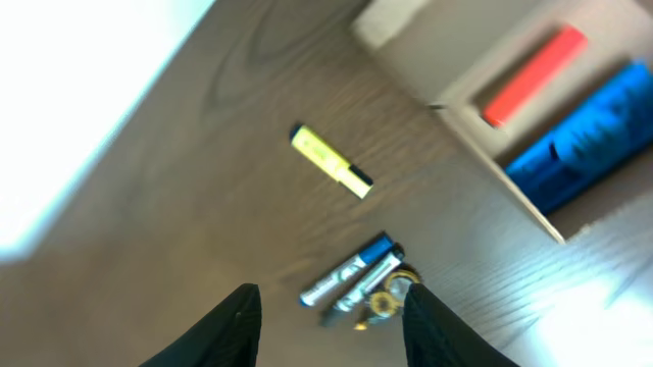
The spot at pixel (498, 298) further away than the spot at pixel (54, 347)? Nope.
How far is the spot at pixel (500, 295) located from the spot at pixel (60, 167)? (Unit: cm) 65.4 cm.
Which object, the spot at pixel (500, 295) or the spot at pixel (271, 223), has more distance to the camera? The spot at pixel (271, 223).
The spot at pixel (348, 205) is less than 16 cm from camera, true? Nope.
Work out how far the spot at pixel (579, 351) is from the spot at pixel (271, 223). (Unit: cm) 35.4 cm.
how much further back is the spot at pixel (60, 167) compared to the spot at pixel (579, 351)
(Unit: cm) 20.8 cm.
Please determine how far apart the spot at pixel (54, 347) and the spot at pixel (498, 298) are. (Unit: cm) 74.8 cm.
